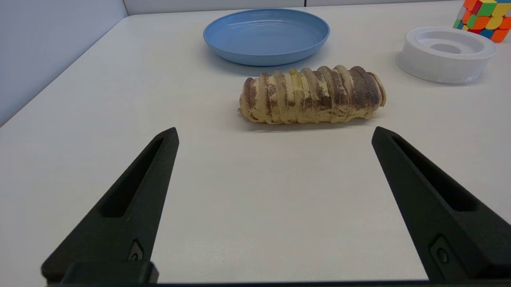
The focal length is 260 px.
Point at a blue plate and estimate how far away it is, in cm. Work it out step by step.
Position in the image: (260, 37)
Endpoints: (203, 37), (327, 37)
Size in pixels = 327 − 203 = 124 px
Actual size ≈ 19.5 cm
Depth = focal length × actual size / size in pixels = 260 × 19.5 / 124 = 40.9 cm
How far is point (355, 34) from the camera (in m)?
0.45
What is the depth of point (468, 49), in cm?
33.3
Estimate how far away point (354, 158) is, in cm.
23.4
